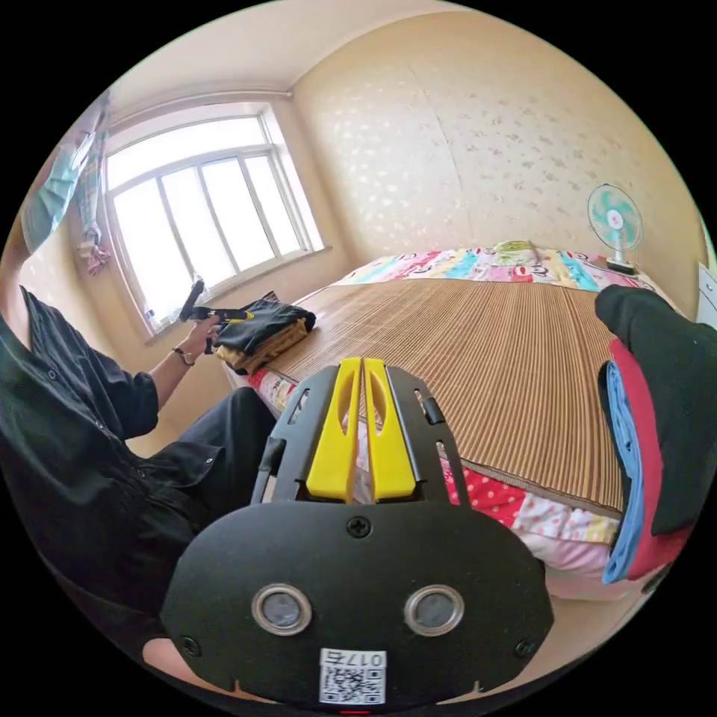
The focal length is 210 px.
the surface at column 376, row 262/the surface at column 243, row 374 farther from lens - The surface at column 376, row 262.
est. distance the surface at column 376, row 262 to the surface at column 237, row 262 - 134.3 centimeters.
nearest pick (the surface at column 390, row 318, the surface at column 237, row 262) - The surface at column 390, row 318.
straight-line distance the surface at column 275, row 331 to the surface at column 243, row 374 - 21.0 centimeters.
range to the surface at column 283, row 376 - 61.2 centimeters.
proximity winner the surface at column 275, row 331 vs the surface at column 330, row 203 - The surface at column 275, row 331.
